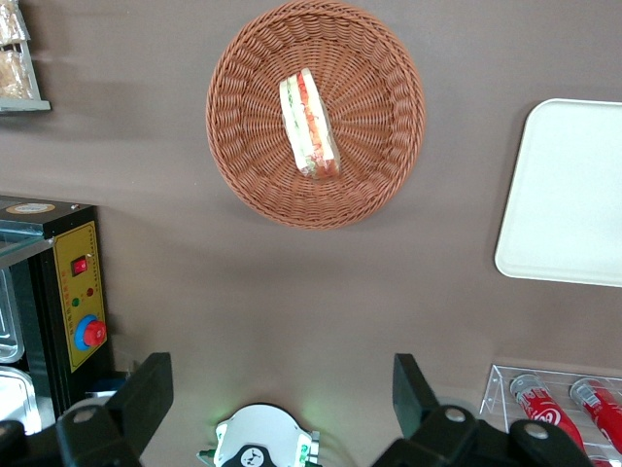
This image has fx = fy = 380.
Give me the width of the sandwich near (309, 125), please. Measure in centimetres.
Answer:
5.4cm.
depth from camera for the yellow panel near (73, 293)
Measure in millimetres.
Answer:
580mm.
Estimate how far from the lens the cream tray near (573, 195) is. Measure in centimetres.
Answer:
55.1cm.
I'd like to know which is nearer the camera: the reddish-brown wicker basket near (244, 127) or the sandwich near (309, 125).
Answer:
The sandwich.
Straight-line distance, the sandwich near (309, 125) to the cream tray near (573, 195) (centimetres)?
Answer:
40.5cm.
